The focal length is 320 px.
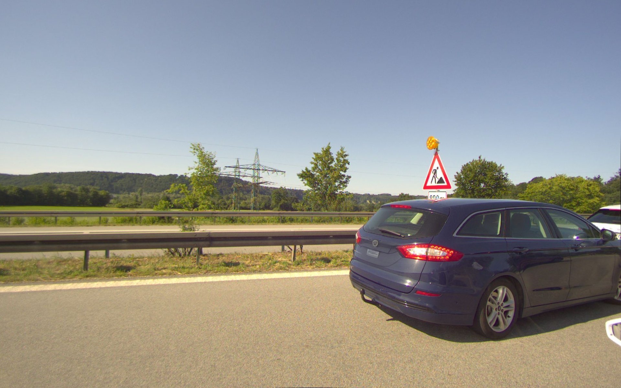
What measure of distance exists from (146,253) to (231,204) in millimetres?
14031

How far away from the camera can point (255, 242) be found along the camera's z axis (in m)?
6.41

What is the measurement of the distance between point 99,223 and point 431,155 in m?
17.0

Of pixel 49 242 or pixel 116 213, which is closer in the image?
pixel 49 242

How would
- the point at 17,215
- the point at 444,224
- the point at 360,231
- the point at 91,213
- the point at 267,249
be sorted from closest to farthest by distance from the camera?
the point at 444,224 → the point at 360,231 → the point at 267,249 → the point at 91,213 → the point at 17,215

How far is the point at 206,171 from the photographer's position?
23.0 metres

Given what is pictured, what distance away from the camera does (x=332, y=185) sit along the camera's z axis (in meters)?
26.6

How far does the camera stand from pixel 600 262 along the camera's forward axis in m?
4.33

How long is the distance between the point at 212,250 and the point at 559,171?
44699mm

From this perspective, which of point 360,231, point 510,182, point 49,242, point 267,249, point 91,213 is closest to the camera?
point 360,231

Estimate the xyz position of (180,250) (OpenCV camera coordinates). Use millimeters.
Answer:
(-2997, 1168, 7213)

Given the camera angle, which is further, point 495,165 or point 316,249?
point 495,165

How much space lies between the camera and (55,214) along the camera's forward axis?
19.8 meters

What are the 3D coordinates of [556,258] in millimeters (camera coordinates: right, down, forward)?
(2918, 717, 3814)

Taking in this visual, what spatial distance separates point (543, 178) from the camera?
3952 centimetres

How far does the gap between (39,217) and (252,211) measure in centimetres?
1301

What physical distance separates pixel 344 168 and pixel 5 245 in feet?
77.6

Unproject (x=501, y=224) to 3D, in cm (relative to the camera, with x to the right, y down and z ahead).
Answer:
(217, 31, 367)

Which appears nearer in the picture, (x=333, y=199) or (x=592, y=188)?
(x=333, y=199)

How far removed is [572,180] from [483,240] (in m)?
45.9

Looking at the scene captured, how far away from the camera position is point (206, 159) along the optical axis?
76.5ft

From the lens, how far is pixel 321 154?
1084 inches

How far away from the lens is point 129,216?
802 inches
